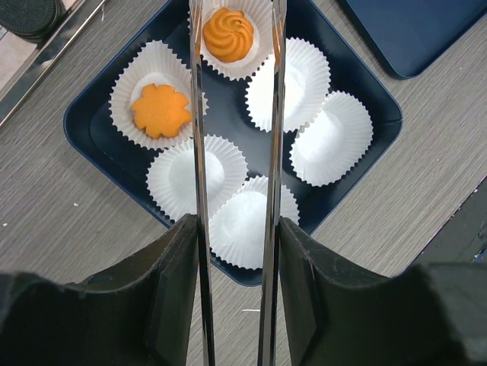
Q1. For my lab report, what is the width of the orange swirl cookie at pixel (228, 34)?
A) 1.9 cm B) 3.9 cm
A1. B

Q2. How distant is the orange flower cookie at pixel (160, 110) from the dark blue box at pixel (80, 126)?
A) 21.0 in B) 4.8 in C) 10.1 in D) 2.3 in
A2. D

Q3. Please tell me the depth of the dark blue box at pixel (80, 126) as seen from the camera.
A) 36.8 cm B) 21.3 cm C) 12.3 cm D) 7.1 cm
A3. B

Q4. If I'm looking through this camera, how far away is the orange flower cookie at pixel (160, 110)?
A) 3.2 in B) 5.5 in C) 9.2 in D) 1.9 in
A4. C

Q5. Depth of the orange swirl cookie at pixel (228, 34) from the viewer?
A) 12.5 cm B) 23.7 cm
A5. B

